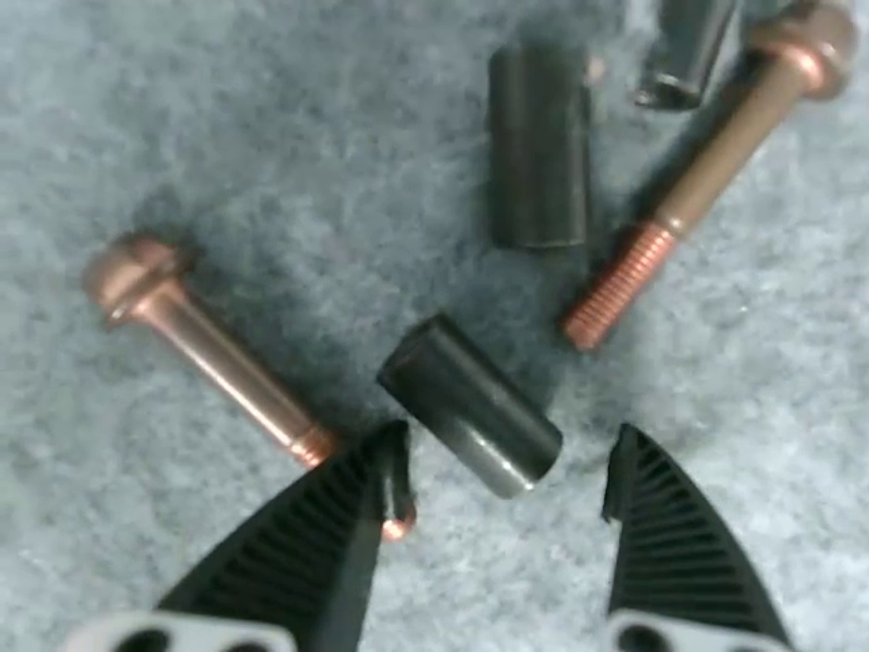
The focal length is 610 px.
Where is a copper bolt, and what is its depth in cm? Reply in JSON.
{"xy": [205, 345], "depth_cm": 10.6}
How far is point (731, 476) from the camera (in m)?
0.129
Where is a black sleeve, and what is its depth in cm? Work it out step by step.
Pixel: (470, 402)
Endpoints: (440, 440), (504, 376)
Apparent span = sqrt((504 - 440)**2 + (440 - 376)**2) = 91 px
Real span ~ 1.6 cm
Depth = focal length * real span / apparent span = 610 * 1.6 / 91 = 10.7 cm
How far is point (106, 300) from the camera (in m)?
0.101
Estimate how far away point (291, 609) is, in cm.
8.0
